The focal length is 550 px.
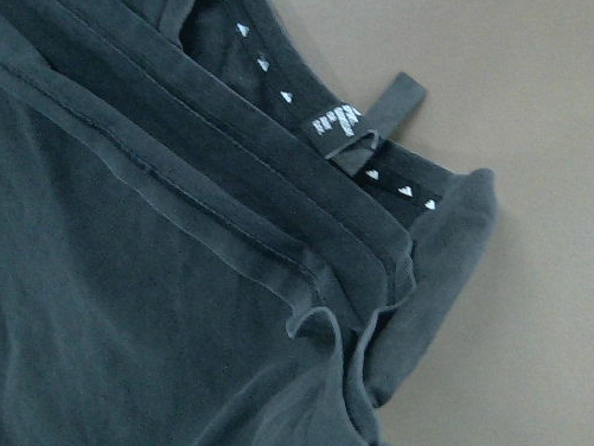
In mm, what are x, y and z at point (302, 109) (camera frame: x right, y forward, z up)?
(3, 281, 58)

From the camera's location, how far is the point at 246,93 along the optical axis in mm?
283

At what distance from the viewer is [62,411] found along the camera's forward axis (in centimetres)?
34.2

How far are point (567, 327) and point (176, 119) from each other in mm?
231

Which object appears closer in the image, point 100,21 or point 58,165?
point 100,21

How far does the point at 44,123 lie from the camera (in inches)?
11.96

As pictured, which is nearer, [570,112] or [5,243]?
[570,112]

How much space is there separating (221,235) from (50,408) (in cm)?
16.5

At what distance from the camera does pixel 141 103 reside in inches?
11.43

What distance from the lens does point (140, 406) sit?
13.05 inches

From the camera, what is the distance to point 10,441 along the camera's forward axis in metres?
0.354

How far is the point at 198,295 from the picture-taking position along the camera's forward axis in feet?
1.017

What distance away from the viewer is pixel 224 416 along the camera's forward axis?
311 millimetres

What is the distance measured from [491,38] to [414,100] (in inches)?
1.79

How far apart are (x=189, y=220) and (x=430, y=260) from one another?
5.14 inches

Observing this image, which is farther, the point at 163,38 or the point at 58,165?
the point at 58,165

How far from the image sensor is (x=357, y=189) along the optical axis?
0.280 meters

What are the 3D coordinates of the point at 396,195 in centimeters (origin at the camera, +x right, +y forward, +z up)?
(5.1, 28.2, 1.4)

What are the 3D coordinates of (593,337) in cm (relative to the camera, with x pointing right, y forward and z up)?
(15.2, 28.7, -5.8)

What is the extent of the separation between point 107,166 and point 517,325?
237 millimetres

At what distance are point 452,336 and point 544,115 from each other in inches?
4.82
